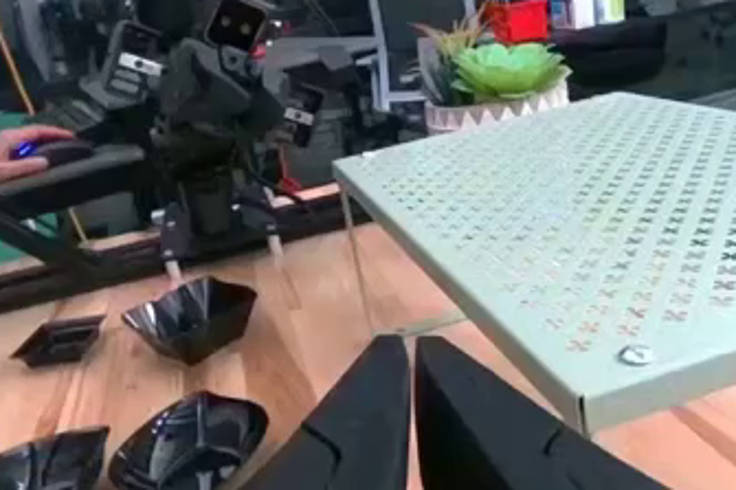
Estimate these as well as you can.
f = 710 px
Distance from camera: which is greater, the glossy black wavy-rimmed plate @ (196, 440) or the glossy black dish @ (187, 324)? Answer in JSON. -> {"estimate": "glossy black dish"}
